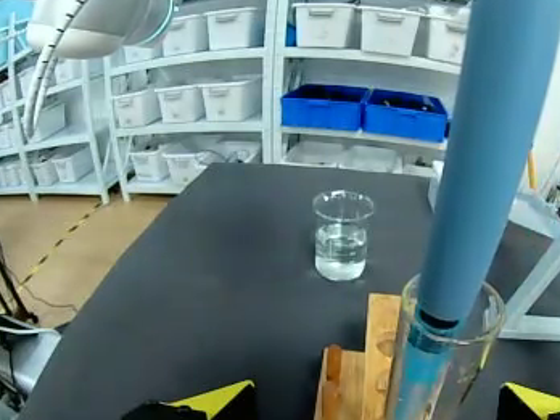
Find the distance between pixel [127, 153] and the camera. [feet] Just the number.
7.9
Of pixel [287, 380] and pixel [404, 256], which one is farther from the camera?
pixel [404, 256]
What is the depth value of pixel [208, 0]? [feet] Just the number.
6.6
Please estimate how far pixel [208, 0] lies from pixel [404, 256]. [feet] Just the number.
7.6
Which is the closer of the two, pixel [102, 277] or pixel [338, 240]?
pixel [338, 240]
